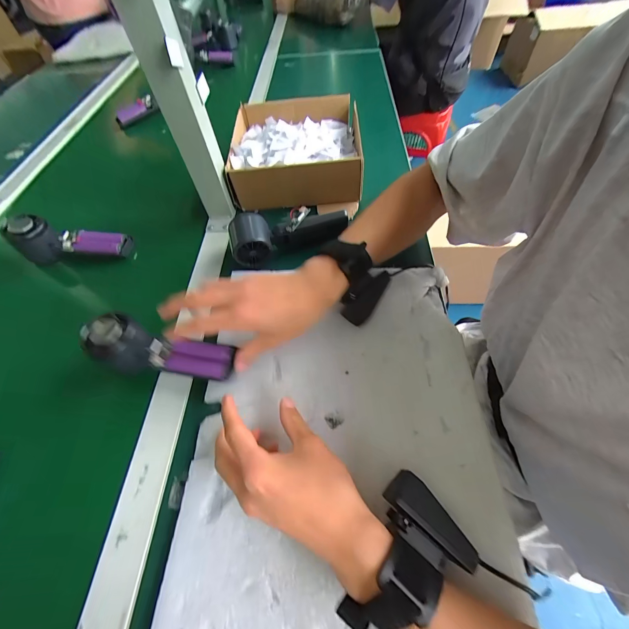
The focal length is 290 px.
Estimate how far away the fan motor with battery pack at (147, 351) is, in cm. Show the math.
Edge pixels: (81, 330), (231, 375)
True size ≈ 16.9 cm
Size in pixels = √((231 - 81)² + (375 - 330)²) = 157 px
Distance = focal length × true size / size in pixels = 290 × 16.9 / 157 = 31.2 cm
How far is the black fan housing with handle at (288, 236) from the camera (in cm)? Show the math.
Edge pixels: (228, 228), (347, 226)
True size ≈ 16.7 cm
Size in pixels = √((347 - 228)² + (228 - 226)²) = 119 px
Distance = focal length × true size / size in pixels = 290 × 16.7 / 119 = 40.7 cm
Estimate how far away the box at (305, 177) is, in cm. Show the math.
Edge pixels: (226, 161), (363, 161)
True size ≈ 23.8 cm
Size in pixels = 363 - 226 = 137 px
Distance = focal length × true size / size in pixels = 290 × 23.8 / 137 = 50.4 cm
